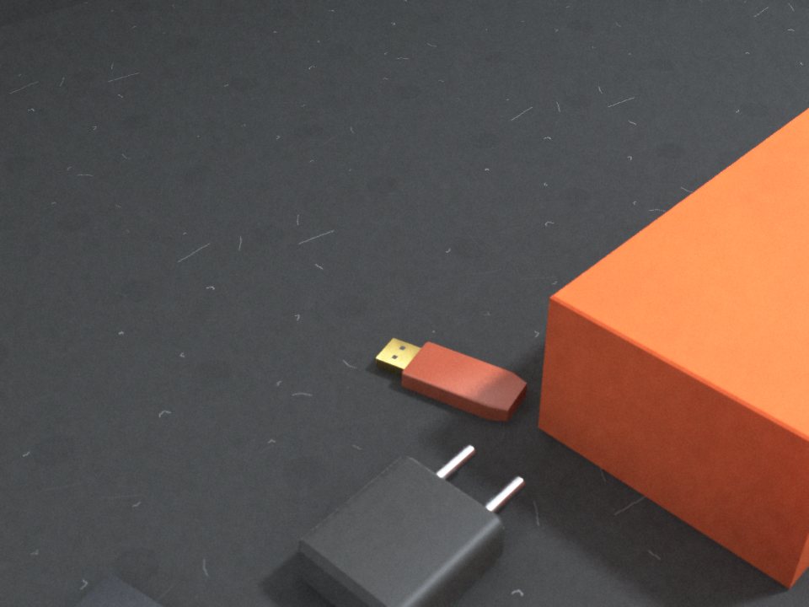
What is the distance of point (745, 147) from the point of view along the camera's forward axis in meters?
0.48

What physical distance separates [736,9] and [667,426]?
1.182 feet

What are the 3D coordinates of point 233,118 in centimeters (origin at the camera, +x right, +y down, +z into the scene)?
(-8.0, -8.7, 50.9)

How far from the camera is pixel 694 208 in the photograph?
0.35 m

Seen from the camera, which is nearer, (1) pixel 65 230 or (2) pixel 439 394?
(2) pixel 439 394

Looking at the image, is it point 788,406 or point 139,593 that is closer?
point 788,406

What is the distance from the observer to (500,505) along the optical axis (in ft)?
1.03

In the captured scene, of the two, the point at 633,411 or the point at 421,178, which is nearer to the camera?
the point at 633,411

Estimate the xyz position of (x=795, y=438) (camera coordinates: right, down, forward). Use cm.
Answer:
(9.9, 3.4, 27.3)

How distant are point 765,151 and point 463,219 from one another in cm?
12.3

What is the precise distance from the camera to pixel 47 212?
1.482 feet

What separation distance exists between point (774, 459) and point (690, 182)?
7.95 inches

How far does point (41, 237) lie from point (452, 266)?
6.57 inches

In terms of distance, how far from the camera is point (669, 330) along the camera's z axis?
0.992 feet

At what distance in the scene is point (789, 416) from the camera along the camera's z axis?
27.6cm

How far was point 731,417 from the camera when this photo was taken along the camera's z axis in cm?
28.6

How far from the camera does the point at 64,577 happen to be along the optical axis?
30.9 centimetres

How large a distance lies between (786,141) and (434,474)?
17.6 centimetres

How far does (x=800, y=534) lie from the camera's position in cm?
28.8

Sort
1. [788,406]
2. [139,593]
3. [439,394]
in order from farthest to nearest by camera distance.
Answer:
[439,394] > [139,593] > [788,406]

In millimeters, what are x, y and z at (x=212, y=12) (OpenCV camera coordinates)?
(-106, -161, 599)

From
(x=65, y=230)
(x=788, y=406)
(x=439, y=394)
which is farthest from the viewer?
(x=65, y=230)
